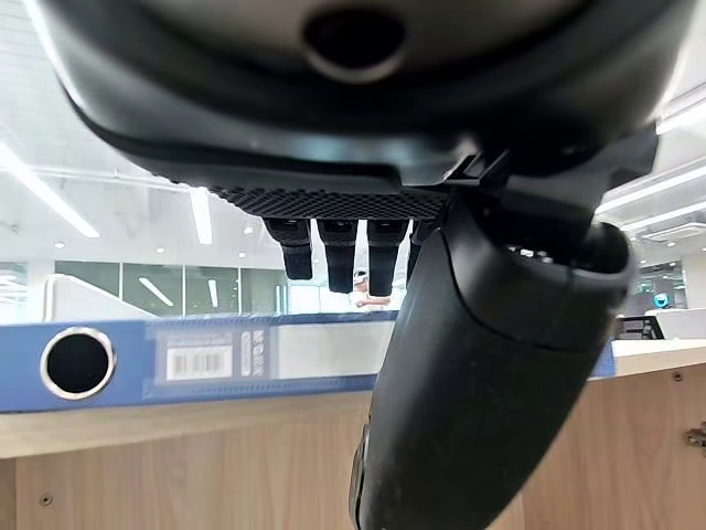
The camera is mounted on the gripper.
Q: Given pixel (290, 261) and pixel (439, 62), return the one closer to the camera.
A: Pixel (439, 62) sits closer.
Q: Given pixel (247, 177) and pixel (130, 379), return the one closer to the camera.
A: Pixel (247, 177) sits closer.
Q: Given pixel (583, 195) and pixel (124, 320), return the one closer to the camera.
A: Pixel (583, 195) sits closer.
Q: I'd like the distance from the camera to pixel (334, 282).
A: Pixel (334, 282) sits about 15.9 cm away.
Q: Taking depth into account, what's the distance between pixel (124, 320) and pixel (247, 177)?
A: It's about 12.8 cm.
